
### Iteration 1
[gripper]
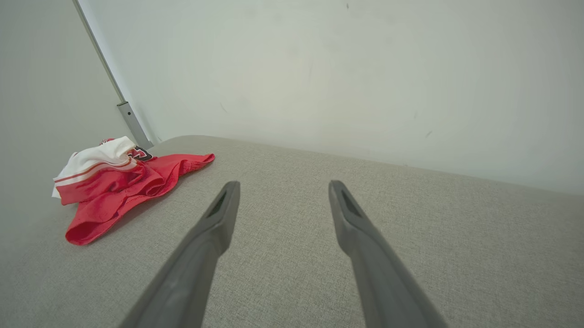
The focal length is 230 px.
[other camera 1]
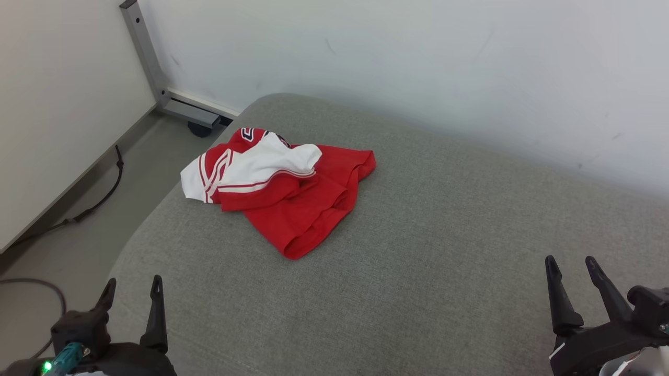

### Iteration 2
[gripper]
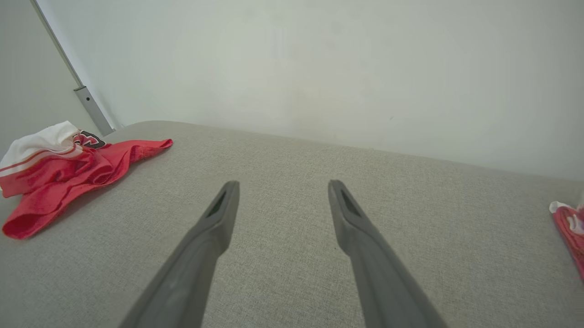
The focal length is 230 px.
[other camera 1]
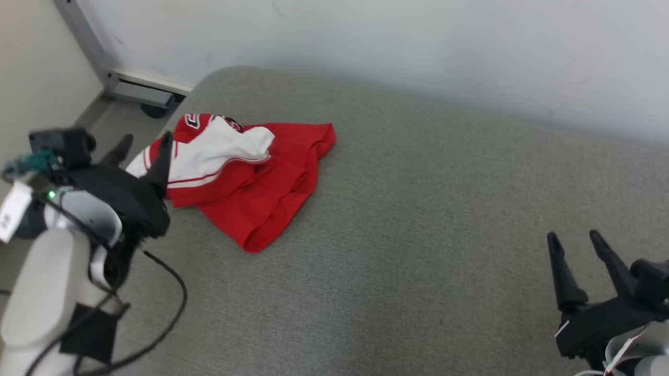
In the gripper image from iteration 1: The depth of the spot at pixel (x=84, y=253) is 11.1 inches.
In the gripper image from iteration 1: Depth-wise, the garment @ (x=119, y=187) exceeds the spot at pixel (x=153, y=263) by 4.2 inches.
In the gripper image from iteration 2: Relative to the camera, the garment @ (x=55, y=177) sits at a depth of 12.8 inches.
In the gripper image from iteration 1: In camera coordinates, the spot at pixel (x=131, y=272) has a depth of 9.8 inches.
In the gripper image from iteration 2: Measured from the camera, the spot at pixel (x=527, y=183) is 11.1 inches away.
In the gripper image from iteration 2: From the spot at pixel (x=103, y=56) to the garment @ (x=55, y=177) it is 23.3 inches.
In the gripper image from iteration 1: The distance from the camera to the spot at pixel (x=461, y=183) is 12.5 inches.
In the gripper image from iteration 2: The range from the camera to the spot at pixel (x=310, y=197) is 10.7 inches.
